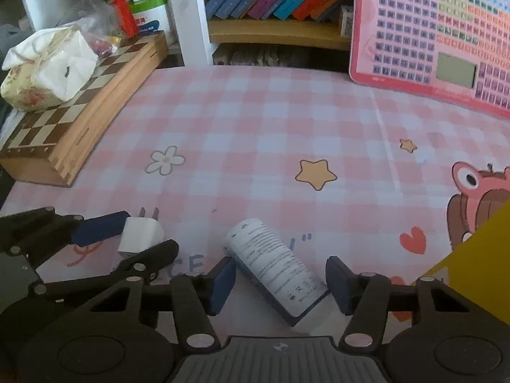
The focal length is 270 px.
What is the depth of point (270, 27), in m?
0.345
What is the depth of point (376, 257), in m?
0.188
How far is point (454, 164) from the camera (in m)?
0.245
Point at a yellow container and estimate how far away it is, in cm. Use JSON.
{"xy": [504, 275], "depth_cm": 8.0}
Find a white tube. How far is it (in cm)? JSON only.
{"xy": [275, 262], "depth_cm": 14.9}
